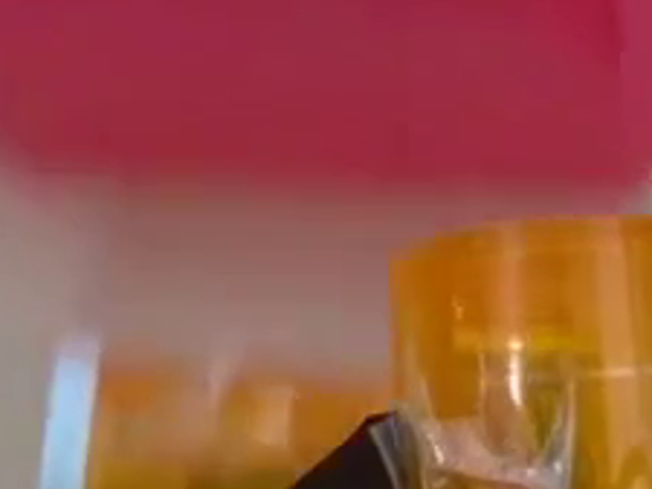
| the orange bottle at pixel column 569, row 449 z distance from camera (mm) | 78 |
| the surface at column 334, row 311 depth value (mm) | 218 |
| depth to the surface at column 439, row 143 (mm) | 211 |
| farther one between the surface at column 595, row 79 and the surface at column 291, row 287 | surface at column 291, row 287 |
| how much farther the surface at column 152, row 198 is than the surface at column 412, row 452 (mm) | 139 |
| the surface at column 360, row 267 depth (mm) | 224 |
